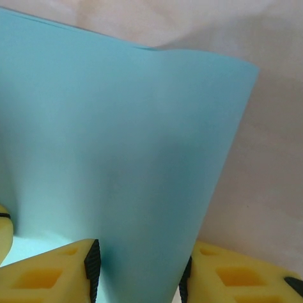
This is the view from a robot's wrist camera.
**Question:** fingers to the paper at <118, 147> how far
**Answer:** My estimate: 0.039 m.

